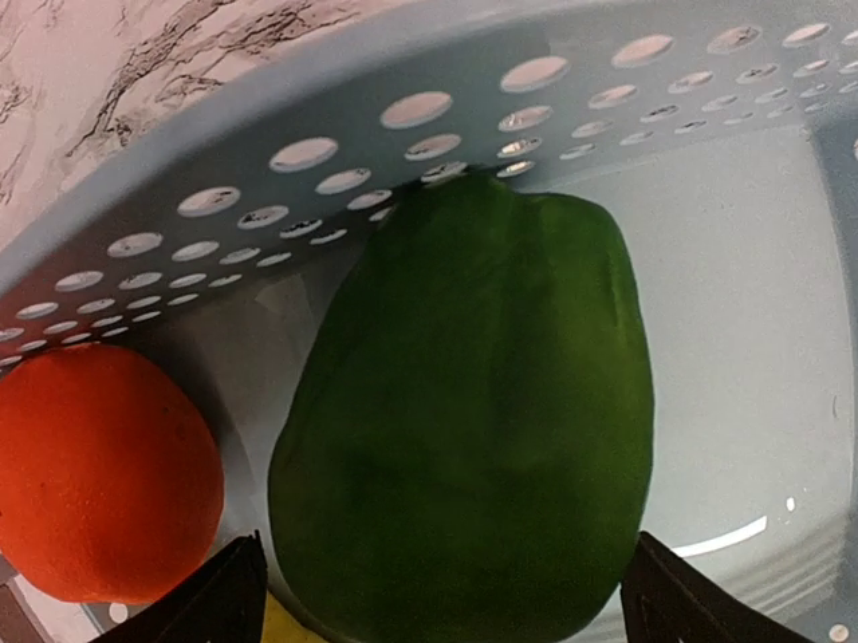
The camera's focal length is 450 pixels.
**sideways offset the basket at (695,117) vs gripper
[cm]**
5.3 cm to the right

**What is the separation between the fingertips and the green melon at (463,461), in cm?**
4.4 cm

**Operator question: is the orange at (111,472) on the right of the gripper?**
no

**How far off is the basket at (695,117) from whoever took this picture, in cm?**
7.7 cm

